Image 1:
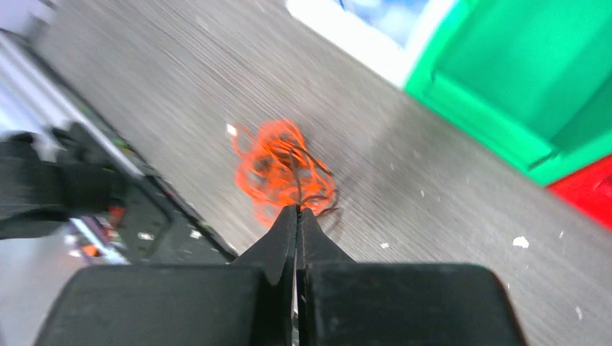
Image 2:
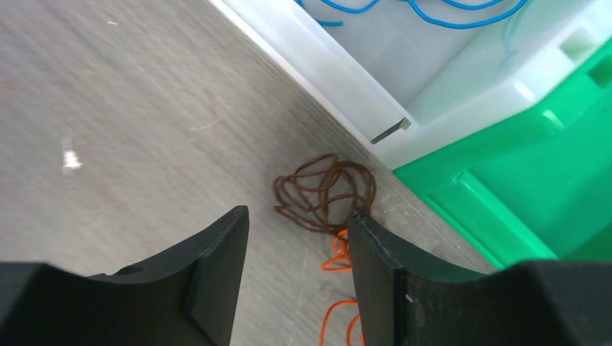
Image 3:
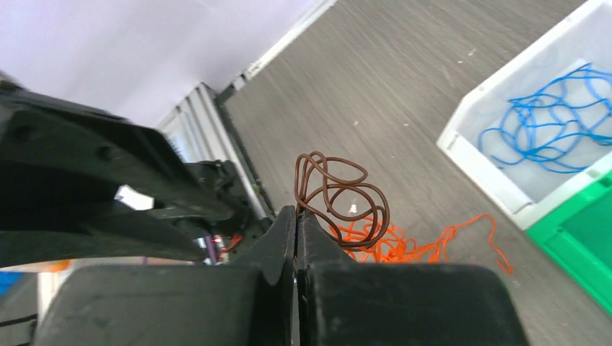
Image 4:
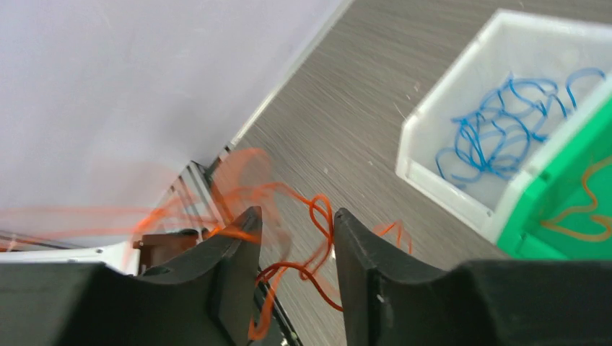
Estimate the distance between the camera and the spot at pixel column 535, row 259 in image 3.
The spot at pixel column 535, row 259 in image 3 sits about 29.6 cm away.

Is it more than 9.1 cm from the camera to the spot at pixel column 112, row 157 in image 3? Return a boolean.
true

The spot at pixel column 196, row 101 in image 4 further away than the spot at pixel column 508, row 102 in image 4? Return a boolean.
true

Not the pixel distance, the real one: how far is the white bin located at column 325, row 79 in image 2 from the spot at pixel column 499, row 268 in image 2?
Somewhere around 11.9 cm.

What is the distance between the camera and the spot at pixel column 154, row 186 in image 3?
16.8 cm or so.

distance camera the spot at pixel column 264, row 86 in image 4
68.0 cm from the camera.

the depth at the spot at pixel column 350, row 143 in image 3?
The camera is 43.2 cm from the spot at pixel column 350, row 143 in image 3.

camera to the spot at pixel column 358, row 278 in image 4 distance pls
The depth is 8.5 cm.

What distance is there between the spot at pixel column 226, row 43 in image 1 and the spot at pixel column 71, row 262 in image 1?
Around 36.6 cm.

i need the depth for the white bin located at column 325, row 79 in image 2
Approximately 12.3 cm.

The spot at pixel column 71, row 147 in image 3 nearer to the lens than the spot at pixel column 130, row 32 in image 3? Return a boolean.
true

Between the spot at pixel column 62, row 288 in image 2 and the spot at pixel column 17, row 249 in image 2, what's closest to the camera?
The spot at pixel column 62, row 288 in image 2 is closest.

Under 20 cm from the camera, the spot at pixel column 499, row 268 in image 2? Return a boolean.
true

